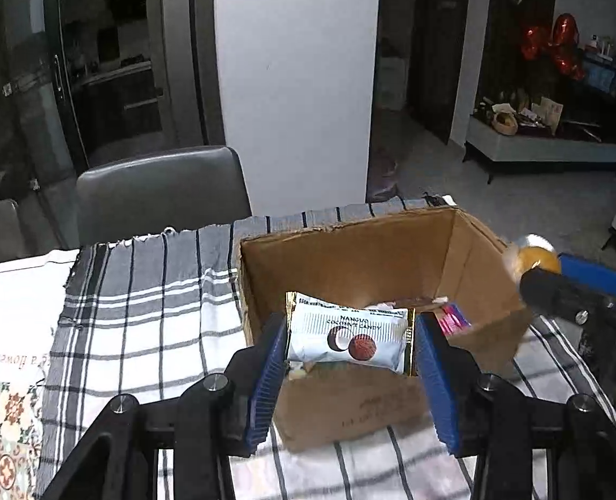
From the camera's point of view, which is nearer: the grey-and-white checked tablecloth at (152,302) or the open brown cardboard box at (388,259)? Use a full sentence.
From the camera's viewpoint, the closer of the grey-and-white checked tablecloth at (152,302) and the open brown cardboard box at (388,259) is the open brown cardboard box.
Judging from the image, how far is pixel (305,445) from the grey-and-white checked tablecloth at (152,302)? Tell me briefly.
Straight-line distance, pixel (305,445) to the grey-and-white checked tablecloth at (152,302): 30.0cm.
Which has the larger depth value, pixel (601,80) or pixel (305,445)? Use a full sentence.
Between pixel (601,80) and pixel (305,445), the more distant from the lens is pixel (601,80).
Find which of pixel (242,105) and pixel (440,411) lies farther from the camera. Use a full sentence.
Checking pixel (242,105) against pixel (440,411), the farther from the camera turns out to be pixel (242,105).
which of pixel (574,226) and pixel (575,406) does the camera see from farther away
Use a full sentence.
Given pixel (574,226) and pixel (575,406), the farther one from the lens is pixel (574,226).
I want to know how far pixel (574,226) is from pixel (601,80). Use a full sentence.
As the crow flies, pixel (574,226) to pixel (601,80) is 164.3cm.
